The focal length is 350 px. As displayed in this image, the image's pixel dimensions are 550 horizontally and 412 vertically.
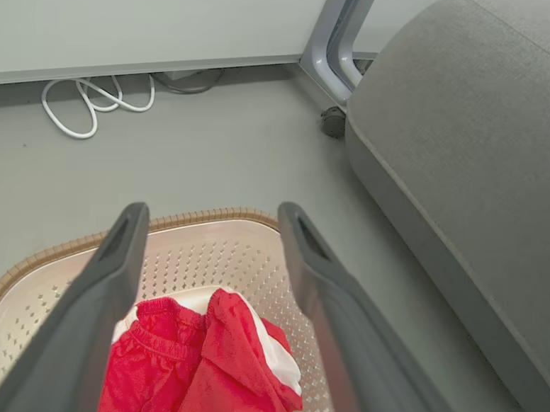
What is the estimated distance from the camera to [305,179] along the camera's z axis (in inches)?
25.01

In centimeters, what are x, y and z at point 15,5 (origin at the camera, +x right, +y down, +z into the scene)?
(-33.4, -26.2, 38.5)

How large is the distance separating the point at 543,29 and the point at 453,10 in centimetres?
9.9

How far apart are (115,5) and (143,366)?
1.575 feet

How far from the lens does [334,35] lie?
73.4 cm

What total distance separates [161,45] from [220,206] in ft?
0.95

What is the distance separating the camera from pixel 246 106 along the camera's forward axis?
0.70 meters

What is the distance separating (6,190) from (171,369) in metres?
0.34

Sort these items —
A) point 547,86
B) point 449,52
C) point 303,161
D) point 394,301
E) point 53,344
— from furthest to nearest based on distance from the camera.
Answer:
1. point 303,161
2. point 394,301
3. point 449,52
4. point 547,86
5. point 53,344

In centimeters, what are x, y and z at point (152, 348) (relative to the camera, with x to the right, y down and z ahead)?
(-13.0, 15.3, 36.0)

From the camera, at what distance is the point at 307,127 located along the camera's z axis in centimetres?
72.6

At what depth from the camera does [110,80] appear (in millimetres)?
605

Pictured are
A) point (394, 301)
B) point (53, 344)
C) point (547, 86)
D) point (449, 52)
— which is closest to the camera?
point (53, 344)

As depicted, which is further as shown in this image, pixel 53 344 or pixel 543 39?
pixel 543 39

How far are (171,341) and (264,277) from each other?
0.399ft

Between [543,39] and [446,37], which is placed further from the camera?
[446,37]

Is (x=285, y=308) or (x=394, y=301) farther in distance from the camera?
(x=394, y=301)

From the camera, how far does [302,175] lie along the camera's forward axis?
0.64m

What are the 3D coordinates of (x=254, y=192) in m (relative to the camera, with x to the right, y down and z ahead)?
(-0.035, -0.022, 0.577)

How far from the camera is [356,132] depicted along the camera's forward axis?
566 mm

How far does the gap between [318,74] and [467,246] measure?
1.482ft

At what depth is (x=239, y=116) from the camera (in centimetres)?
67.8

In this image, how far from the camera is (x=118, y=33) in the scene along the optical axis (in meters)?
0.49
